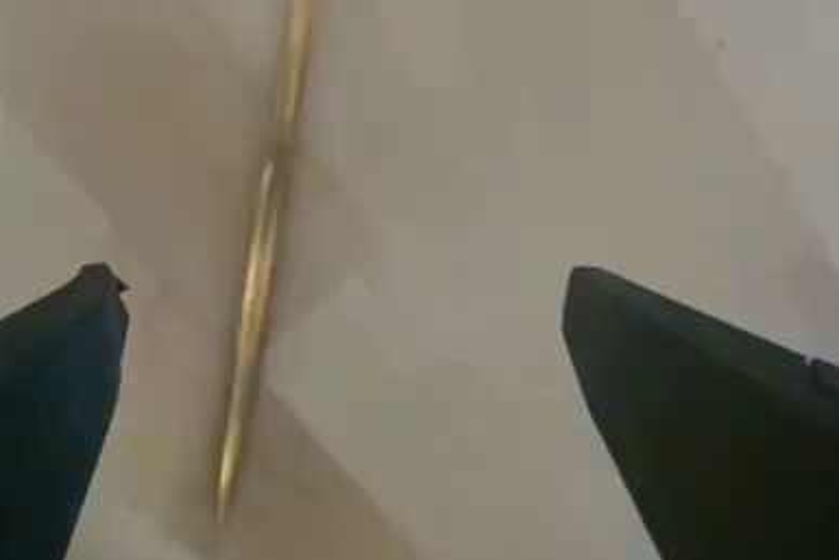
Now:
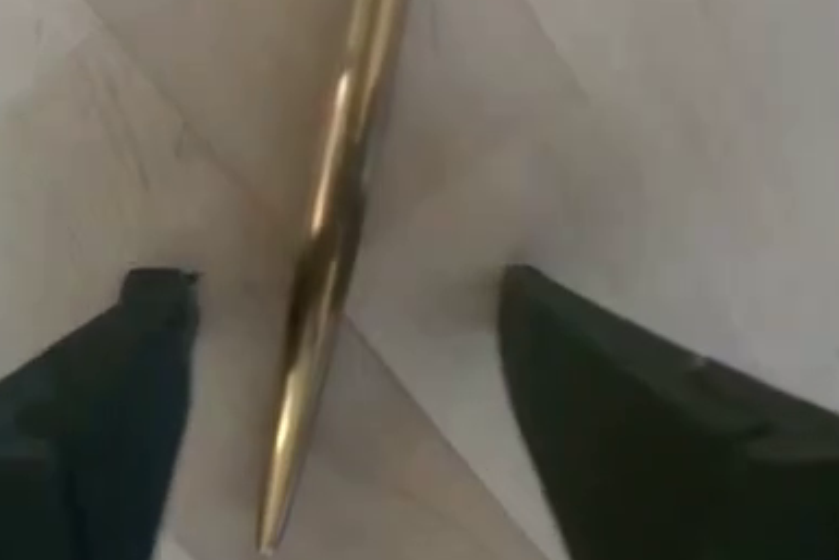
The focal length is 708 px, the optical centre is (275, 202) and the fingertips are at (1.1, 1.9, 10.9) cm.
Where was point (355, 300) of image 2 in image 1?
[271, 372]
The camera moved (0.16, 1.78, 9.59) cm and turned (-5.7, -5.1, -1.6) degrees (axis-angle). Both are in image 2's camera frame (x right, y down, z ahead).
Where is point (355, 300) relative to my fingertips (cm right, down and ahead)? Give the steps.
In image 1: (271, 372)
Lens distortion: too large to triangulate
Depth by eye ≈ 9.4 cm
Right of the camera = (x − centre x) × depth ÷ focal length = (355 − 275) × 9.4 ÷ 708 = 1.1 cm
Down from the camera = (y − centre y) × depth ÷ focal length = (300 − 202) × 9.4 ÷ 708 = 1.3 cm
From the fingertips = (right, down, depth) − fingertips = (1.1, 1.3, 9.4) − (1.1, 1.9, 10.9) = (0.0, -0.6, -1.5) cm
If I closed now, would that point be between the fingertips? maybe
